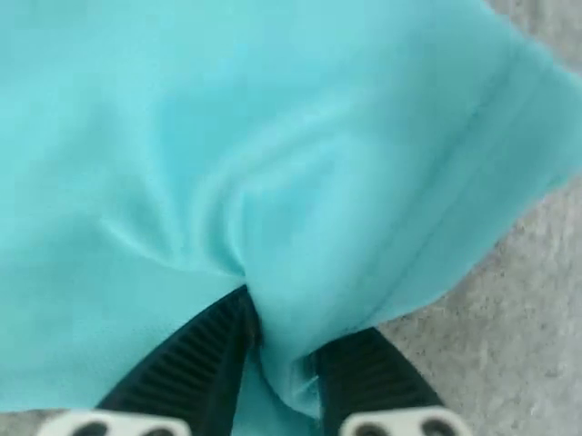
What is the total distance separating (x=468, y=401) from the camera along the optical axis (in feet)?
0.65

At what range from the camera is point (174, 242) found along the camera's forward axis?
0.429 feet

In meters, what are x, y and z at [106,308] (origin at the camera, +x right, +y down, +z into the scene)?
(-0.062, 0.029, 0.131)

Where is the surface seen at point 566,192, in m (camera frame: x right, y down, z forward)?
(0.119, -0.012, 0.183)

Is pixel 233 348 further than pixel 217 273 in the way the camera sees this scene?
No

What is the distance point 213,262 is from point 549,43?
154mm

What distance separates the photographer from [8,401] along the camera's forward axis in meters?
0.13

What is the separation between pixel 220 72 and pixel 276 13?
0.03m

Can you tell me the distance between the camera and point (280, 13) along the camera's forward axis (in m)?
0.12

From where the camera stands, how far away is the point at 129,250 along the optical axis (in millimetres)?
130

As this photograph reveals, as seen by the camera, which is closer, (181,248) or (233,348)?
(233,348)

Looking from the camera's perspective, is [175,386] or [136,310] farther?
[136,310]

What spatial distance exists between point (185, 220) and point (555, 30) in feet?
0.52

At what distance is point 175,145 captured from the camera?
12.8 centimetres

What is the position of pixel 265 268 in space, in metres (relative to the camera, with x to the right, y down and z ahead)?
(-0.011, 0.015, 0.127)

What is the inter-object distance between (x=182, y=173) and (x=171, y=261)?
0.03 meters

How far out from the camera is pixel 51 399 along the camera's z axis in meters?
0.13

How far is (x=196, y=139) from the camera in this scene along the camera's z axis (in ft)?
0.42

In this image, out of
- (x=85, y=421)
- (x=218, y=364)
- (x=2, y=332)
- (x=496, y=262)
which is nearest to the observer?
(x=85, y=421)

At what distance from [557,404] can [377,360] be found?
0.647 ft

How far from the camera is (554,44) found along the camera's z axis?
16.2 centimetres

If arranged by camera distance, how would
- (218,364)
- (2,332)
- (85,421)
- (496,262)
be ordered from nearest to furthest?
(85,421), (218,364), (2,332), (496,262)
